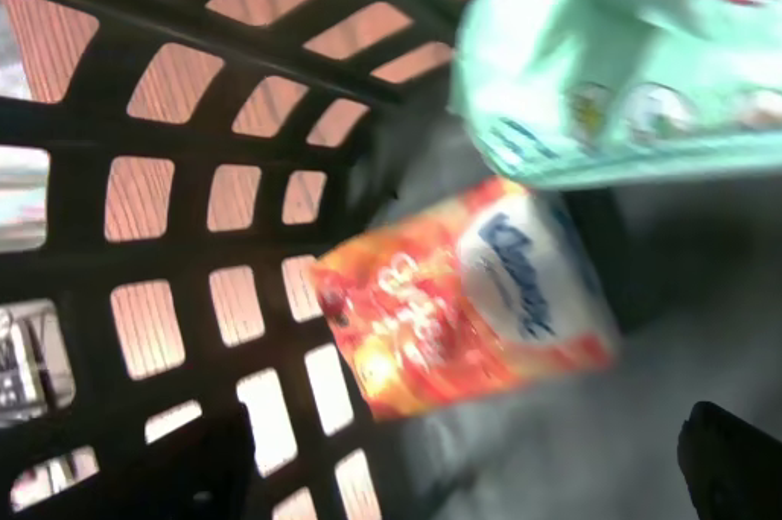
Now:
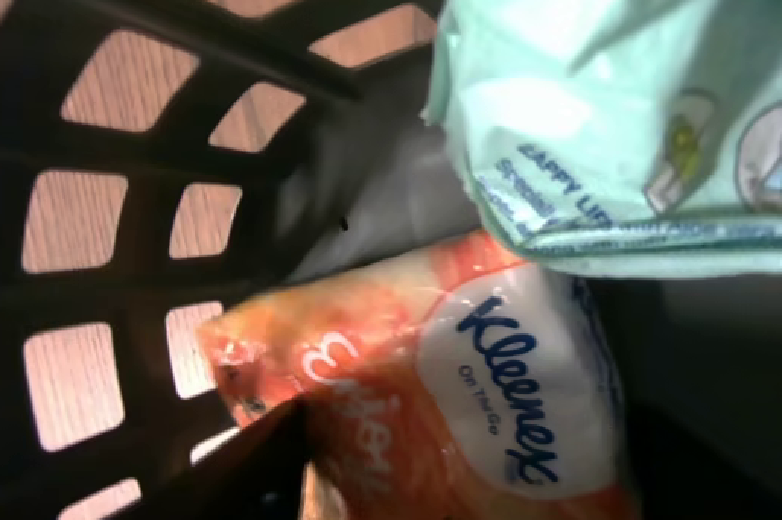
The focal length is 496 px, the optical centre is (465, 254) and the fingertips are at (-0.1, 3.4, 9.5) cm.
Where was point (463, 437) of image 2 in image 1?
[488, 313]
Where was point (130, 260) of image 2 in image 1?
[260, 225]
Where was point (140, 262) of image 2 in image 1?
[266, 226]
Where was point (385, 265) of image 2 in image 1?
[431, 205]
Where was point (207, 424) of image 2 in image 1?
[312, 339]
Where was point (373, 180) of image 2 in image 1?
[414, 160]
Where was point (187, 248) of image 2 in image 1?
[293, 216]
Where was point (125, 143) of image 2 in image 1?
[261, 145]
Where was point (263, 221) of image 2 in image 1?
[339, 197]
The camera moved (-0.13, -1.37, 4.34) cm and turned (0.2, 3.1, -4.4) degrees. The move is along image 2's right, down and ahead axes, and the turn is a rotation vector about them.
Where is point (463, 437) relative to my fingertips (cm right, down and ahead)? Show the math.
Match in image 1: (488, 313)
Lens distortion: small
With the camera's turn undone = (488, 313) rotated by (-0.2, -3.1, 4.4) degrees = (457, 315)
Disparity in y = 315 - 437 = -122 px
Pixels from centre = 315 - 254 = 61 px
Depth = (focal length * move down - pixels from centre * move ahead) / disparity = (496 * (-1.37) - 61 * 4.34) / (-122) = (-679.52 - 264.74) / (-122) = -944.26 / (-122) = 7.7 cm
Right of the camera = (x - centre x) * depth / focal length = (463 - 465) * 7.7 / 496 = 0.0 cm
Down from the camera = (y - centre y) * depth / focal length = (437 - 254) * 7.7 / 496 = 2.8 cm
Offset = (right, down, depth) - fingertips = (0.0, 2.8, 7.7) - (-0.1, 3.4, 9.5) = (0.1, -0.6, -1.8) cm
Between the fingers? maybe
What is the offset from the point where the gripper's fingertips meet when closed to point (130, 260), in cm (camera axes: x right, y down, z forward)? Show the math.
Match in image 1: (260, 225)
Lens distortion: small
With the camera's turn undone = (260, 225) rotated by (-0.2, -3.1, 4.4) degrees = (231, 209)
Disparity in x = 231 - 130 = 101 px
Pixels from centre = 231 - 465 = -234 px
Depth = (focal length * move right - pixels from centre * move ahead) / disparity = (496 * (-0.13) - (-234) * 4.34) / 101 = (-64.48 - (-1015.56)) / 101 = 951.08 / 101 = 9.4 cm
Right of the camera = (x - centre x) * depth / focal length = (130 - 465) * 9.4 / 496 = -6.3 cm
Down from the camera = (y - centre y) * depth / focal length = (260 - 254) * 9.4 / 496 = 0.1 cm
Offset = (right, down, depth) - fingertips = (-6.3, 0.1, 9.4) - (-0.1, 3.4, 9.5) = (-6.2, -3.3, -0.1) cm
Between the fingers? no
